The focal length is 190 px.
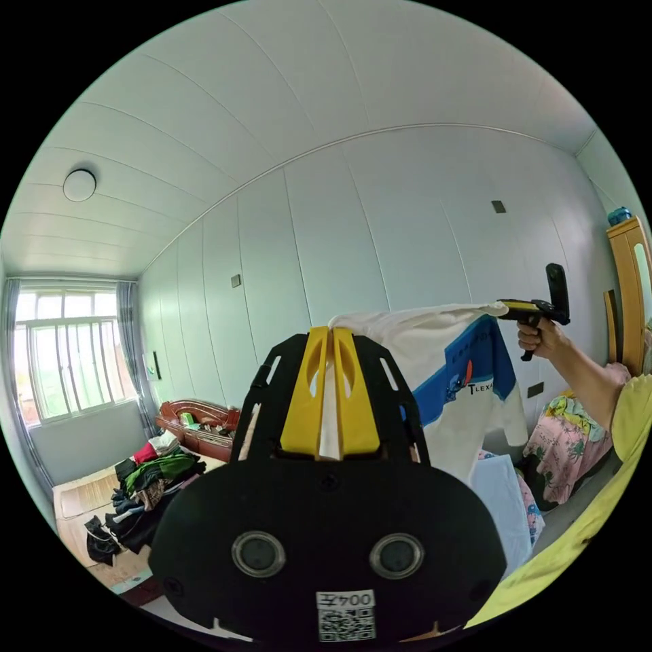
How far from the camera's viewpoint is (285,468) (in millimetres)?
49

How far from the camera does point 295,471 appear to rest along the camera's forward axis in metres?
0.048

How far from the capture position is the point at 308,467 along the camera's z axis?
0.050 m

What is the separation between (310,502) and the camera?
41 millimetres

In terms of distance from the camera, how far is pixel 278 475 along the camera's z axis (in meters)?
0.047

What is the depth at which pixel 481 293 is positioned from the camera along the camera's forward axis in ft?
3.923

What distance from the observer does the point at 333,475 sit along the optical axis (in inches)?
1.89

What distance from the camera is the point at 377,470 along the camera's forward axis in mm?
49

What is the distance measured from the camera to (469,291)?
48.30 inches
